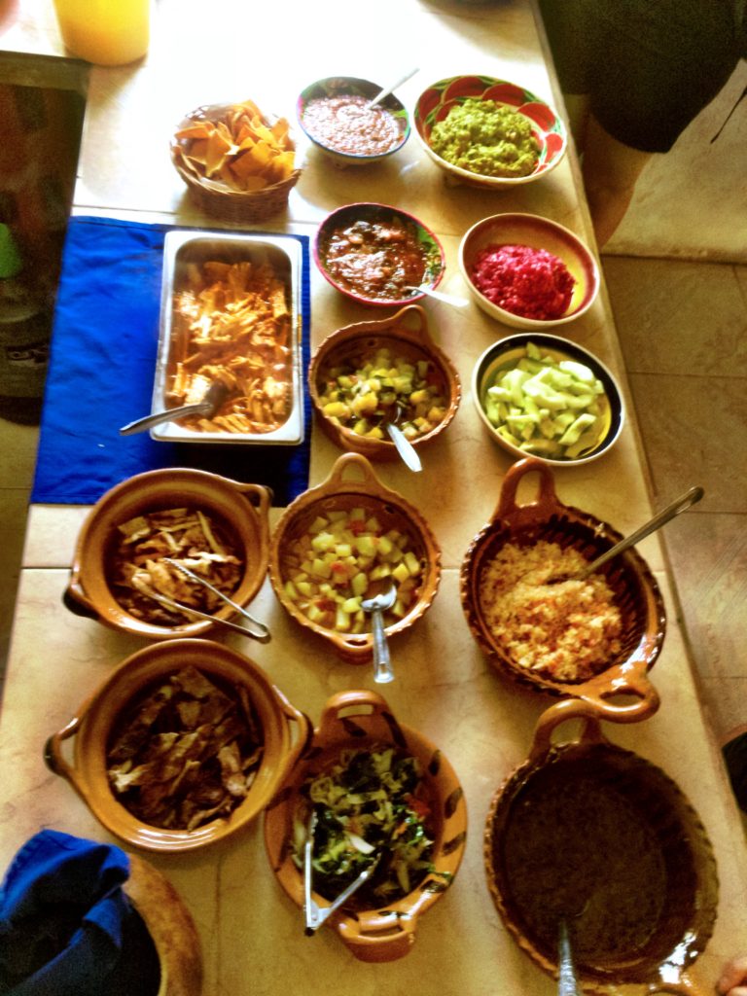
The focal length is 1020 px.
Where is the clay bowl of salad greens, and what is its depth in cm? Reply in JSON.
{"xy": [369, 826], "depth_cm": 120.2}
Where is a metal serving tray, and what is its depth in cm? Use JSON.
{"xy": [176, 331], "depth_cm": 156.1}
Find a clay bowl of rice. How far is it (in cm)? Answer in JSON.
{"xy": [562, 613], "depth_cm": 139.5}
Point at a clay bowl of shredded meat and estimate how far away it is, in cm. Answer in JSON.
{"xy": [180, 745], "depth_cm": 122.2}
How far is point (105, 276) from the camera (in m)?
1.681
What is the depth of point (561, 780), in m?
1.298
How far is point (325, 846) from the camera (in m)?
1.189
